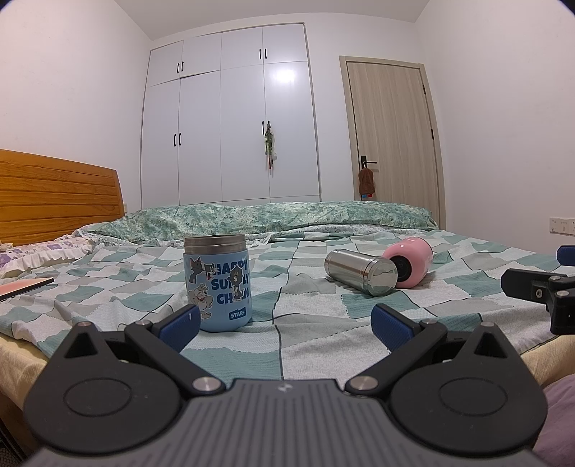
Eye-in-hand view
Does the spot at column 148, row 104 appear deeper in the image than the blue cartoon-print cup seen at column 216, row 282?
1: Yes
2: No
1: Yes

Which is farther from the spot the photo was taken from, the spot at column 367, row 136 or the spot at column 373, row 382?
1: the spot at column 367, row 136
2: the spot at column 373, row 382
1: the spot at column 367, row 136

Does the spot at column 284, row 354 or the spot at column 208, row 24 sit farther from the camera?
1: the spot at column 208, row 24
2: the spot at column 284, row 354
1: the spot at column 208, row 24

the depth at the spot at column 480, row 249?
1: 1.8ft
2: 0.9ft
1: 1.8ft

